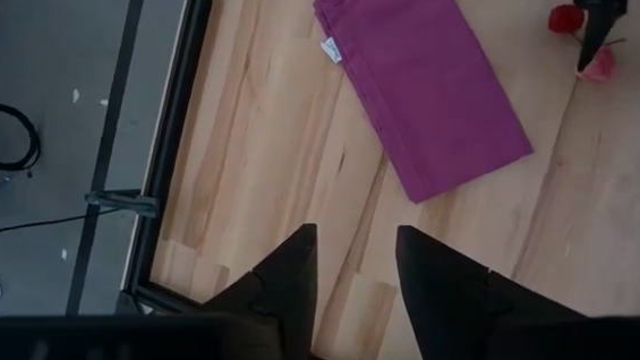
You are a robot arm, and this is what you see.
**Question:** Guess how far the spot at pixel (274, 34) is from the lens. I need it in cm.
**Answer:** 41

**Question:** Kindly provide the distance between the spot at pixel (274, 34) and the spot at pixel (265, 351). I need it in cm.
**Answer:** 40

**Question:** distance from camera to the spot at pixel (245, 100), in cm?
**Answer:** 42

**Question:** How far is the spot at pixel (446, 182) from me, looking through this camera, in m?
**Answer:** 0.34

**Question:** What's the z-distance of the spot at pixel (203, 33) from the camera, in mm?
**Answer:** 431

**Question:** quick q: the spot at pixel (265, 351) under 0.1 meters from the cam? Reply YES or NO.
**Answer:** YES

